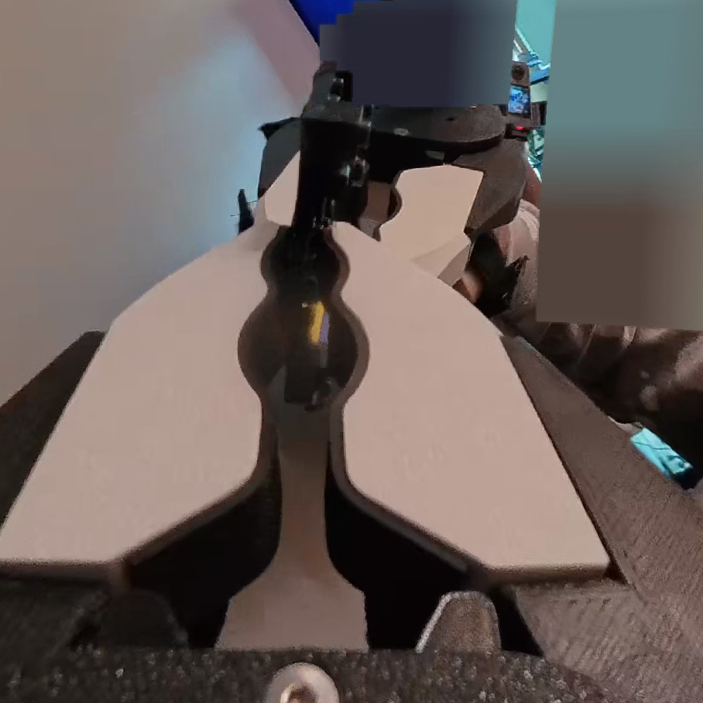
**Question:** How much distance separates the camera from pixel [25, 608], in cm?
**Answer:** Approximately 6.0 cm.

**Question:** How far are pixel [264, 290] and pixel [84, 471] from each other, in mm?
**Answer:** About 42 mm apart.

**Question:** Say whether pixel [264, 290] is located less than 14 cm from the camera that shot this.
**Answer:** Yes

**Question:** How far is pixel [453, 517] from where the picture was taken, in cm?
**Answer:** Close to 7.2 cm.

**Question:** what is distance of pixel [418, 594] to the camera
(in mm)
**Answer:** About 73 mm from the camera.

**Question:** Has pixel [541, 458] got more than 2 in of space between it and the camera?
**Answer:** Yes

